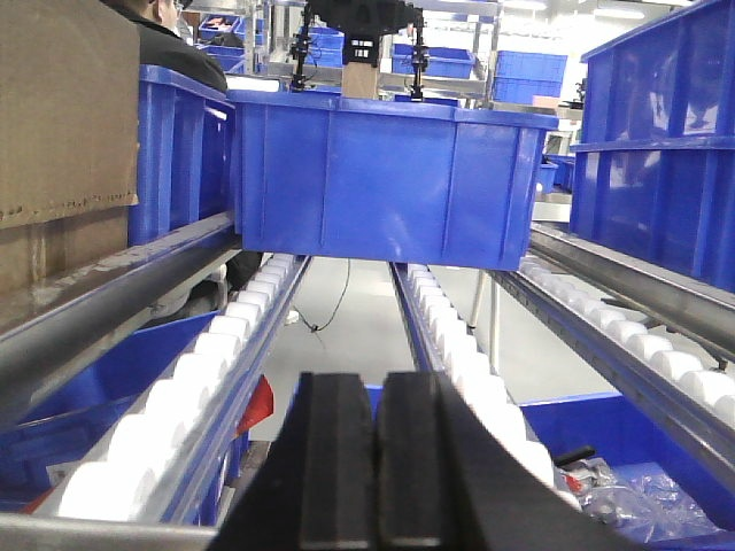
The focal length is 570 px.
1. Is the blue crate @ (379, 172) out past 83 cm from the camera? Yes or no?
No
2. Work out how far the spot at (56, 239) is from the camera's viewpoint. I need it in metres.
About 0.394 m
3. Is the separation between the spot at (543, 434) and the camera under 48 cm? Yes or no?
No
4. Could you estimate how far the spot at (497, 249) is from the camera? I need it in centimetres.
About 64.2 cm
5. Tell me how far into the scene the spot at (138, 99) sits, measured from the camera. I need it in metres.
About 0.503 m
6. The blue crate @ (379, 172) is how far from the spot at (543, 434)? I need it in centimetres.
About 67.1 cm
